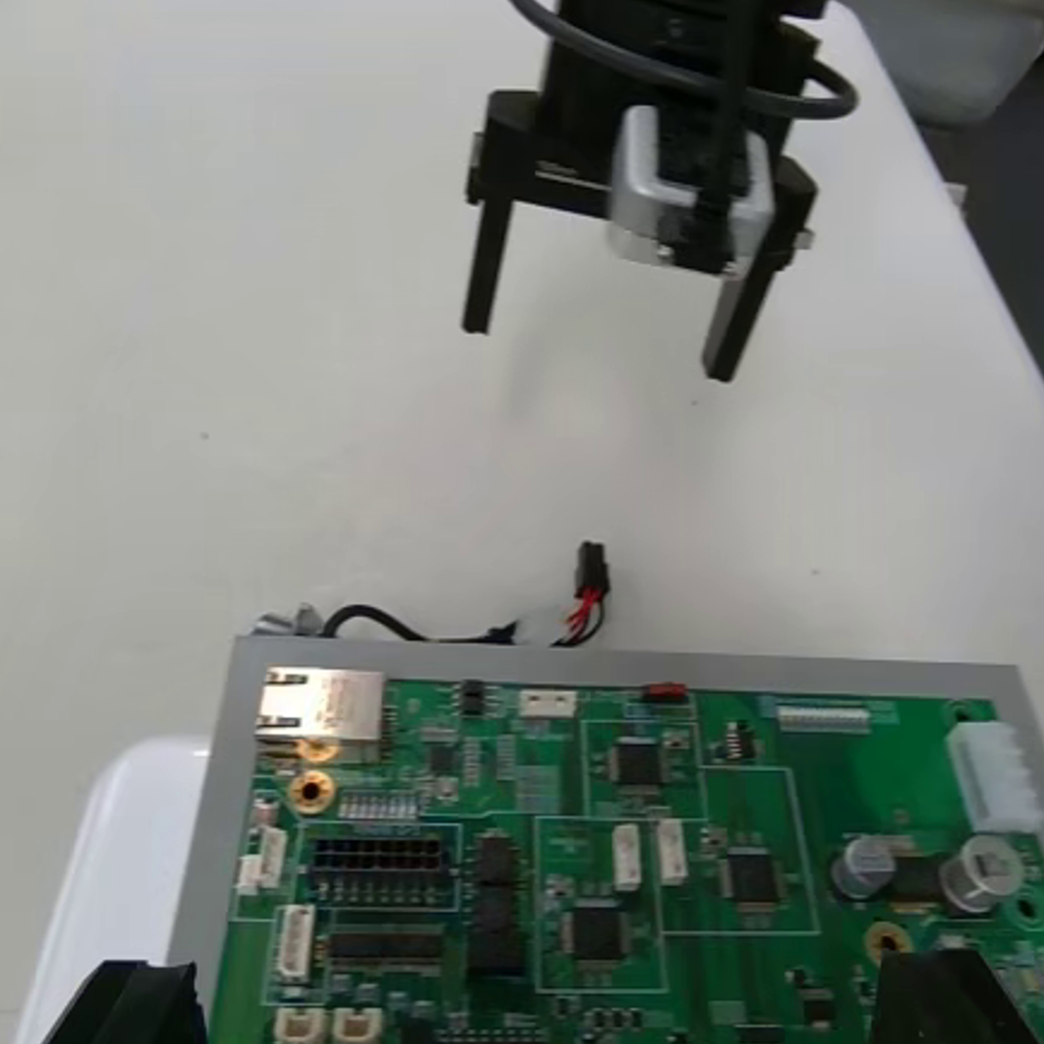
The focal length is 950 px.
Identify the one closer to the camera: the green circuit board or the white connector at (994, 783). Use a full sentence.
Comparing how far the green circuit board and the white connector at (994, 783) are from the camera, the nearer is the green circuit board.
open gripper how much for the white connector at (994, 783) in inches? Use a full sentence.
The estimated width of the white connector at (994, 783) is 0.6 inches.
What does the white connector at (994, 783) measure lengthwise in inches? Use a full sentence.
The real-world length of the white connector at (994, 783) comes to approximately 1.0 inches.
